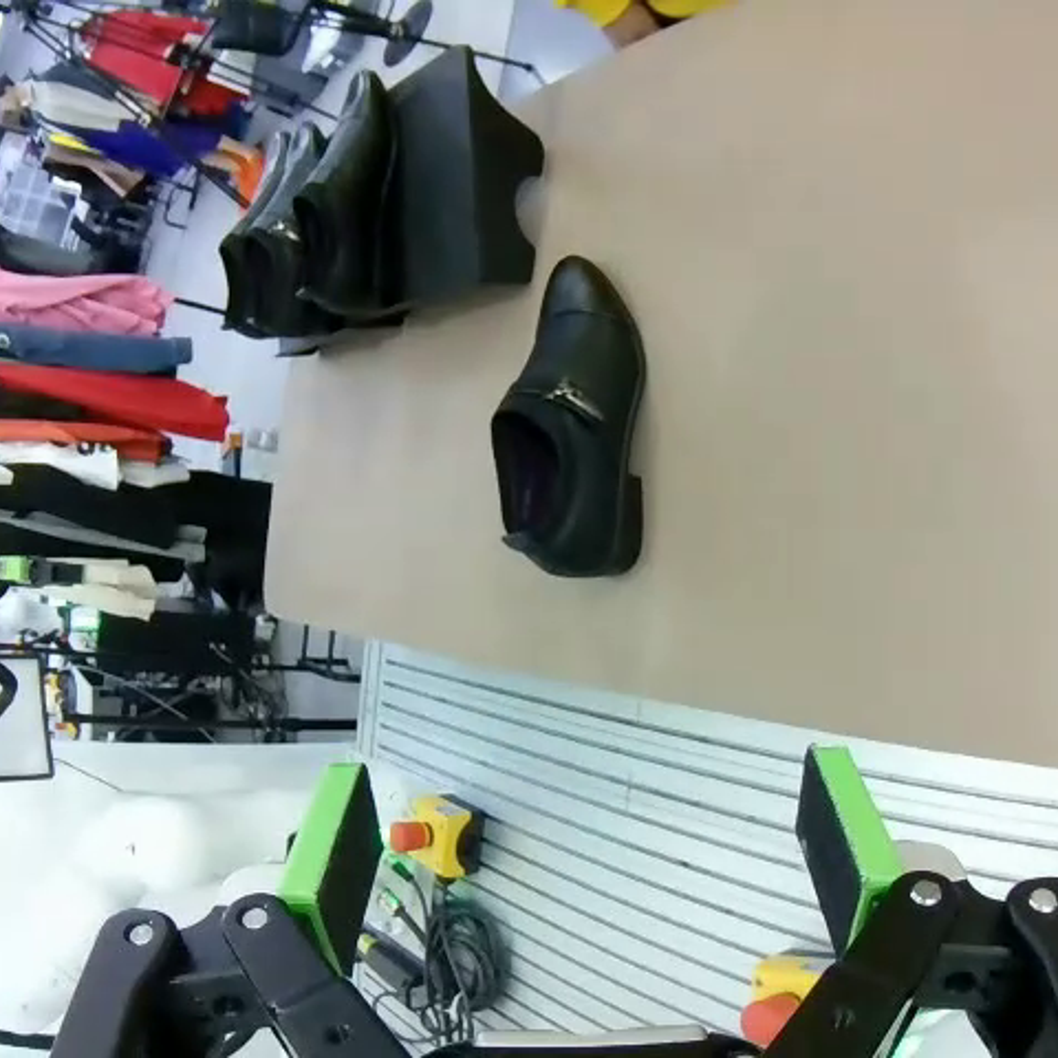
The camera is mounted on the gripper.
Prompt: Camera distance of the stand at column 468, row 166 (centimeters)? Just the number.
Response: 68.2

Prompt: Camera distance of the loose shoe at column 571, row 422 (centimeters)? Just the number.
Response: 56.3

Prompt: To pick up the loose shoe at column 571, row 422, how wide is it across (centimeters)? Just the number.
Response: 10.8

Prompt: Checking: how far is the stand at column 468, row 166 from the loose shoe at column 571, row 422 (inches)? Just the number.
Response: 12.0

